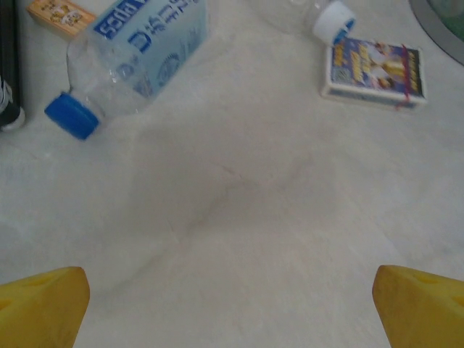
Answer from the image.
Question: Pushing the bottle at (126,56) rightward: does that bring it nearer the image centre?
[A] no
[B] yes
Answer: B

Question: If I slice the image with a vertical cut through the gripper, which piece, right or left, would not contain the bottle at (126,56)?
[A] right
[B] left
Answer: A

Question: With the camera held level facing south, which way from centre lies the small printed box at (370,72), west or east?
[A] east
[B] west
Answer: B

